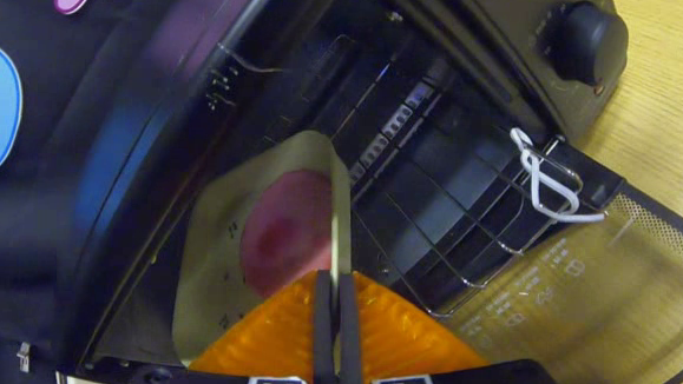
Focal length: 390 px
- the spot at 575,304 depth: 170 millimetres
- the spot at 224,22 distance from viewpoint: 80 millimetres
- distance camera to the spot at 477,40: 108 millimetres
